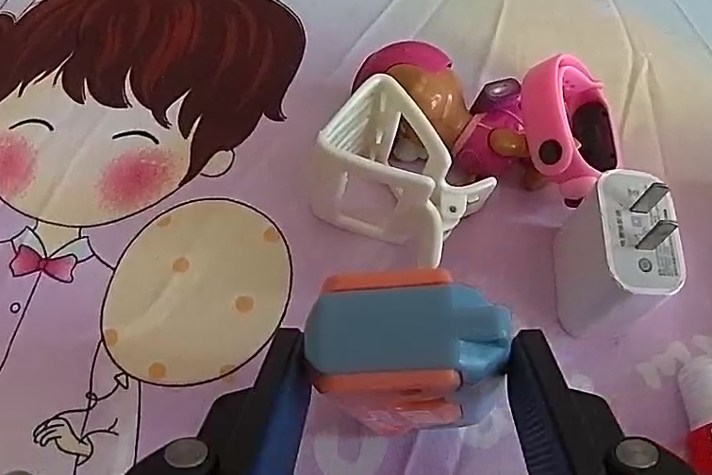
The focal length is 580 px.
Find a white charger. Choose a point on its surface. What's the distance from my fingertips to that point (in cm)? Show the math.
Where the fingertips would meet: pixel (402, 349), depth ≈ 13.1 cm
White charger: pixel (619, 253), depth ≈ 15.8 cm
Forward = object depth − fingertip depth = 15.8 − 13.1 = 2.7 cm
Right of the fingertips ≈ 6.2 cm
Down from the fingertips ≈ -1.9 cm
Straight-line distance = √(forward² + right² + down²) = √(2.7² + 6.2² + (-1.9)²) = 7.0 cm
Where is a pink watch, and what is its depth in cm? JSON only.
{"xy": [555, 133], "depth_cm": 18.2}
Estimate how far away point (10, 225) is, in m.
0.173
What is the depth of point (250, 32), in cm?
23.3
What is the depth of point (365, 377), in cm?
10.0
